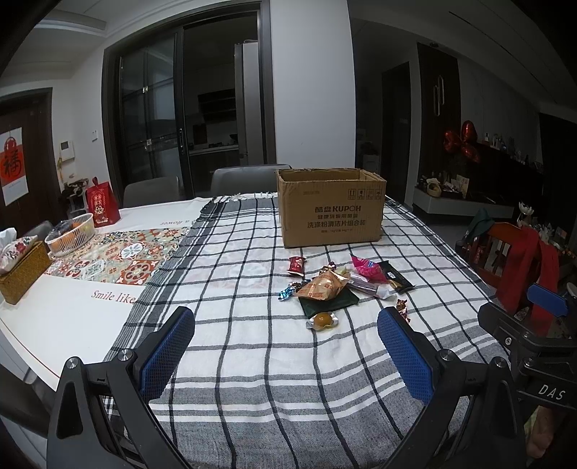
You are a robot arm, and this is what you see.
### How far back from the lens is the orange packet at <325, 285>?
0.319 m

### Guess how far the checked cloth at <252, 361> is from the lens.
0.259 m

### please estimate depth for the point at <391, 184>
3.151 m

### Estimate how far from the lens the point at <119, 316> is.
0.312 m

